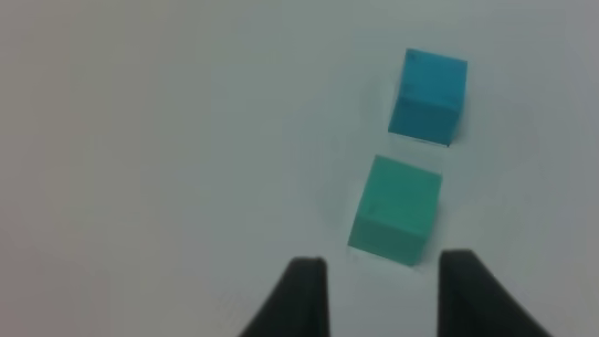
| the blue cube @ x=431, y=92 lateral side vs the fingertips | right |
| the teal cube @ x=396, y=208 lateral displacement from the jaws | right by 2cm |
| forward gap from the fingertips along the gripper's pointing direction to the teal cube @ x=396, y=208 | 21cm |
